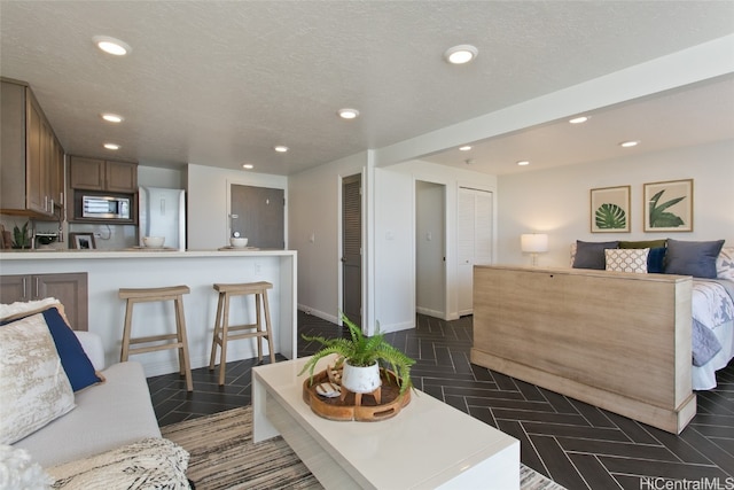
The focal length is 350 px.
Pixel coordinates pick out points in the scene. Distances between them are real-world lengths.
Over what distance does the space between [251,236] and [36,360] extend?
430 centimetres

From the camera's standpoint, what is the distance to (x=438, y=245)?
5.14 m

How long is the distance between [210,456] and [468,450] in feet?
4.81

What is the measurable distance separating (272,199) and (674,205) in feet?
17.9

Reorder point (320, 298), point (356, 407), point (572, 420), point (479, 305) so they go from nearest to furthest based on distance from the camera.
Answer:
point (356, 407)
point (572, 420)
point (479, 305)
point (320, 298)

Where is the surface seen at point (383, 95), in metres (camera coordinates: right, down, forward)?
(0.12, -1.11, 2.58)

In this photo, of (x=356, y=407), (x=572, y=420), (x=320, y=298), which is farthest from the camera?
(x=320, y=298)

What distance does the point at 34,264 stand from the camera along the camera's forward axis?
2377mm

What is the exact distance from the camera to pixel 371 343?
4.73 feet

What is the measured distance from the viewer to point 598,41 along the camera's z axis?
1.85 metres

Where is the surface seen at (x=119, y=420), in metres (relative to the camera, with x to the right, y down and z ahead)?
(-0.98, 0.69, 1.36)

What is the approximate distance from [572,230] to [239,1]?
495 centimetres

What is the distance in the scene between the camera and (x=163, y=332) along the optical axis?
2947 mm

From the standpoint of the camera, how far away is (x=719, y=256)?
3.48 metres

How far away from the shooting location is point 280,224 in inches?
230

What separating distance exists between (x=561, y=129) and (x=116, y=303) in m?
4.21

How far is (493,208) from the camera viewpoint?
5.70 metres

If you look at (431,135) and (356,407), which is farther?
(431,135)

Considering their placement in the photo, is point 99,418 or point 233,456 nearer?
point 99,418

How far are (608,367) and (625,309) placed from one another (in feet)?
1.40

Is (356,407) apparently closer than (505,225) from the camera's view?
Yes

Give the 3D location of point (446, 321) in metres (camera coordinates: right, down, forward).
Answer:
(1.13, 1.09, 4.91)

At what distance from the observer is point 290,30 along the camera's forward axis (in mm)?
1790
